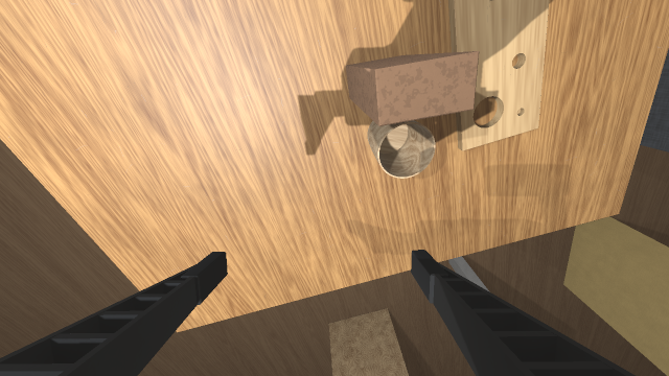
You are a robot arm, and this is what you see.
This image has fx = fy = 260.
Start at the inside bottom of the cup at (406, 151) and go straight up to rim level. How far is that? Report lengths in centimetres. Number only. 5.7
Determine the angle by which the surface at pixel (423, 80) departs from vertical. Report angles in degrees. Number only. 90
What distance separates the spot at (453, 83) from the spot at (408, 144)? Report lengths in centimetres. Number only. 13.2
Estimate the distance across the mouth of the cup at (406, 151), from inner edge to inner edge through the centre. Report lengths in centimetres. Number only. 4.8
